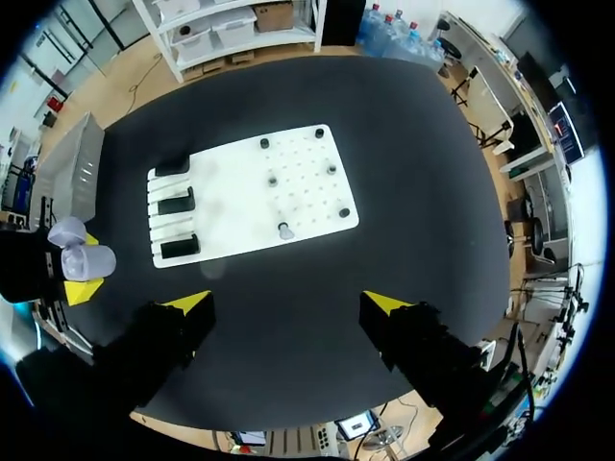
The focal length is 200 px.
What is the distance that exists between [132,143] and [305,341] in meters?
0.458

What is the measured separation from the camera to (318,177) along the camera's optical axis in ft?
0.877

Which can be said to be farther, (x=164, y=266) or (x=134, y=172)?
(x=134, y=172)

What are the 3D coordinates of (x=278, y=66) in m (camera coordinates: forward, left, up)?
(0.304, 0.033, 0.303)

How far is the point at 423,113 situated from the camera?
301mm

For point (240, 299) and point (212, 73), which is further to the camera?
point (212, 73)

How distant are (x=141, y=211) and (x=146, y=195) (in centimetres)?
2.8

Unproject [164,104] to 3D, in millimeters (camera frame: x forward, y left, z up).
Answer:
(290, 260, 240)

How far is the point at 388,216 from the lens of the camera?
26.8cm

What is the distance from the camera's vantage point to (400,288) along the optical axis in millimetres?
255

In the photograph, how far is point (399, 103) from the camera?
11.81 inches

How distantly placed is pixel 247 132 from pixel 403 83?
13.62 inches

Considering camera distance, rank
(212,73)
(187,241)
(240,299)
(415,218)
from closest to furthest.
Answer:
(187,241)
(240,299)
(415,218)
(212,73)

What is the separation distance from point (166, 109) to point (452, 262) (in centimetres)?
58.7

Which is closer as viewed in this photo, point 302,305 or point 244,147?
point 302,305

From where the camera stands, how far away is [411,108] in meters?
0.300

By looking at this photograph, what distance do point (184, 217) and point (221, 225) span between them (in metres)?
0.058

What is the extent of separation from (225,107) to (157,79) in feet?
6.095

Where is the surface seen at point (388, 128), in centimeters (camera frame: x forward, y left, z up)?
(28.9, -15.7, 16.2)

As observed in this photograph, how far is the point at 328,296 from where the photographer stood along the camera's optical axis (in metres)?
0.252

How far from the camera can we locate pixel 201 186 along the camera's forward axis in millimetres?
261

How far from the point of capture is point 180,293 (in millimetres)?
246

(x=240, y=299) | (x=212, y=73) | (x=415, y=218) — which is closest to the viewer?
(x=240, y=299)
